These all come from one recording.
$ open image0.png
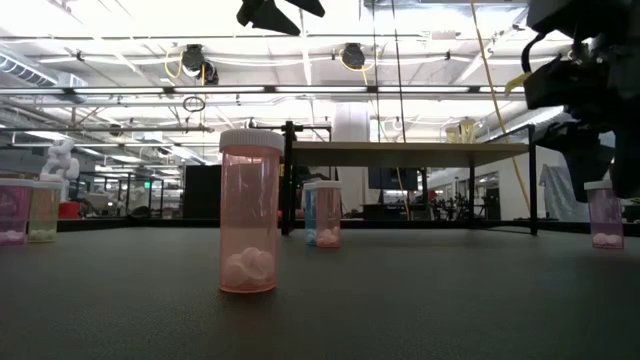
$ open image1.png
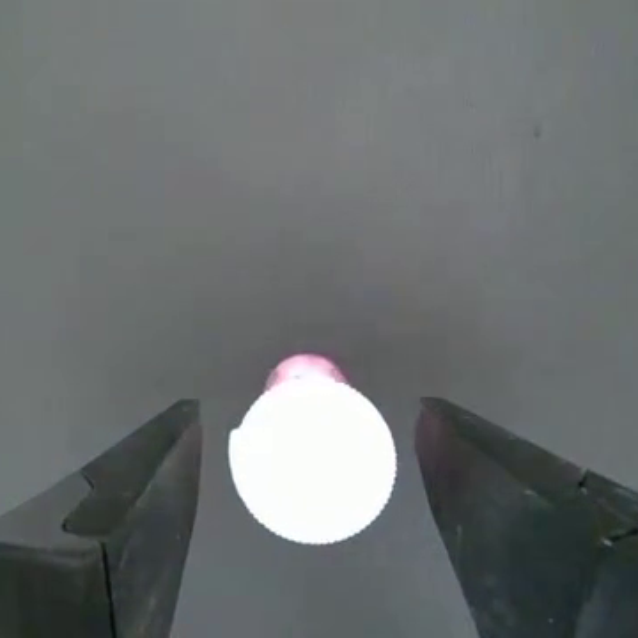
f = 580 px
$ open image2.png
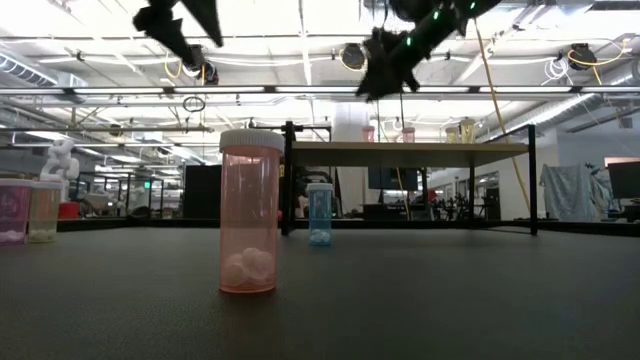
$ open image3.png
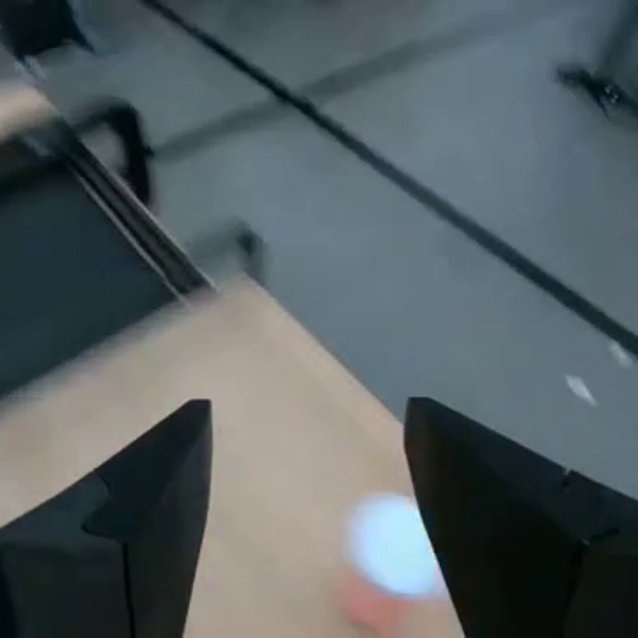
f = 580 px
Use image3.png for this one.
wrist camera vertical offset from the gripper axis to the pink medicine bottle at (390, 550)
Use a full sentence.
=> For the arm to point straight at the pink medicine bottle at (390, 550), its up/down shift in the gripper's own frame is 5.8 cm down.
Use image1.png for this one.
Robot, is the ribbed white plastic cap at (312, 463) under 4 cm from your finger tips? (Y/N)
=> Y
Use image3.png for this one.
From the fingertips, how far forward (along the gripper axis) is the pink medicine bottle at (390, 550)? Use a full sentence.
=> The fingertips would draw level with the pink medicine bottle at (390, 550) after a forward move of 2.9 cm.
